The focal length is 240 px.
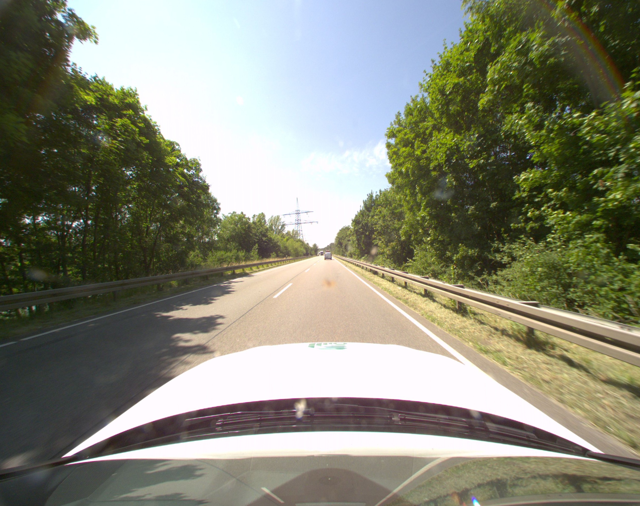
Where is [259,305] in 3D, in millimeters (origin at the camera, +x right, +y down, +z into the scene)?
(-1925, 1570, 7102)

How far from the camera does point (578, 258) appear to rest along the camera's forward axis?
18.0 ft

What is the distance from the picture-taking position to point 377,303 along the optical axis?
23.3 feet

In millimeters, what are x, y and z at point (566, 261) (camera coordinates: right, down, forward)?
(6249, 250, 6176)

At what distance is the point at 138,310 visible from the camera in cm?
670

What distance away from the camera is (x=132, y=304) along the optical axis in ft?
24.7

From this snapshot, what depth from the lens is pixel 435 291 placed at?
6.14 meters

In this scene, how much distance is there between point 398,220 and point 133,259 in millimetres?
20960

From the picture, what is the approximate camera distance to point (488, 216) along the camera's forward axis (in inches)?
406

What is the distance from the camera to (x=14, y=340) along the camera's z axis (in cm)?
446

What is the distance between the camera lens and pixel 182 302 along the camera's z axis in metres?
7.78

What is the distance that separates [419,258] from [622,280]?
404 inches

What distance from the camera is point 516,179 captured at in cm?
748

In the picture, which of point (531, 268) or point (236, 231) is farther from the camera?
point (236, 231)

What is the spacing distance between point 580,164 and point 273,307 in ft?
29.6

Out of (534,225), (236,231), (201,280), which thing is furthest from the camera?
(236,231)

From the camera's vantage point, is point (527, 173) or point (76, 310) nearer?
point (76, 310)

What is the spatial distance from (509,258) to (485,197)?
13.5 ft

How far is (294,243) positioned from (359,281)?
6326 cm

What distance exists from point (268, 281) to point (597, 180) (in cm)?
1261

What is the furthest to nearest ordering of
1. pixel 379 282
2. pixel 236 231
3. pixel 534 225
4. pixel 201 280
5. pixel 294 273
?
pixel 236 231
pixel 294 273
pixel 201 280
pixel 379 282
pixel 534 225

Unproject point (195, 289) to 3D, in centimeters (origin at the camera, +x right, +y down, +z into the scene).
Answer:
(-581, 167, 1076)

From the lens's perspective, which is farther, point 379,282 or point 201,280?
point 201,280
